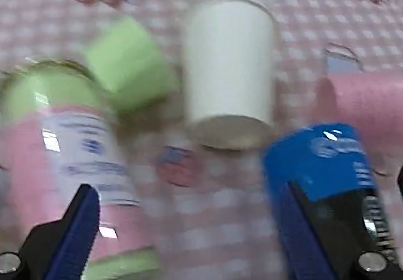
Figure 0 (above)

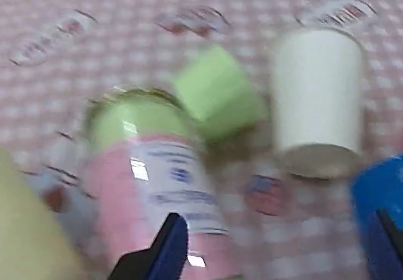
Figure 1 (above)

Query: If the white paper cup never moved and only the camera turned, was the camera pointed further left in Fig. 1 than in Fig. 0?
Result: yes
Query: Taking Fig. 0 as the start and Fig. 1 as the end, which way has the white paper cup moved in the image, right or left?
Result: right
